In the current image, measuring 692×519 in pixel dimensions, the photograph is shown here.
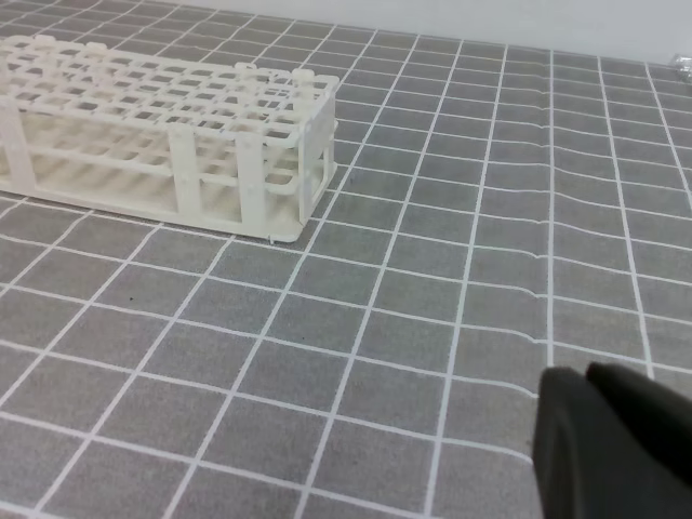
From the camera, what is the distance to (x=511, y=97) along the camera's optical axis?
1.947 feet

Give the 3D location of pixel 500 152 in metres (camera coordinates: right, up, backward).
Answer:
(0.127, 0.095, -0.503)

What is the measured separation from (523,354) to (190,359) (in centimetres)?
16.2

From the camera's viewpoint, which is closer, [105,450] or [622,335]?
[105,450]

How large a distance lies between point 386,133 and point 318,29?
0.890 ft

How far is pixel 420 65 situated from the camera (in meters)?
0.655

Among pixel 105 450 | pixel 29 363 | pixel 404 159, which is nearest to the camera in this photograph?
pixel 105 450

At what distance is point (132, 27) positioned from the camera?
712 millimetres

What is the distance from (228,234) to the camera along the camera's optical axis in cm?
40.1

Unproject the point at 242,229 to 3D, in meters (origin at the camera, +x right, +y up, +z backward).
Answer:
(-0.055, 0.029, -0.394)

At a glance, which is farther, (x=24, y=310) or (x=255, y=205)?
(x=255, y=205)

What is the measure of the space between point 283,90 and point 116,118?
0.109m

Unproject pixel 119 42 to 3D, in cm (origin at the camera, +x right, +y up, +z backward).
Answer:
(-21.7, 23.8, -67.1)

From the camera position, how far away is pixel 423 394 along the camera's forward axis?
0.301m

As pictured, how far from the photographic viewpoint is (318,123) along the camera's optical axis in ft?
1.297

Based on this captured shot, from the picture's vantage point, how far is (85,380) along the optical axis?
301 mm

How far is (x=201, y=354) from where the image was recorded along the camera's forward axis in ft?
1.039

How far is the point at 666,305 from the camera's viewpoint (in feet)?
1.183

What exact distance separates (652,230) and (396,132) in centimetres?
20.4

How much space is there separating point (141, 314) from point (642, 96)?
504 mm

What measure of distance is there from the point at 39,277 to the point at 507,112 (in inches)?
15.60

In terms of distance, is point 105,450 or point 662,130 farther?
point 662,130

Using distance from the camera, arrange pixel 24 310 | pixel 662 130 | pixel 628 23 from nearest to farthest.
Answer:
1. pixel 24 310
2. pixel 662 130
3. pixel 628 23
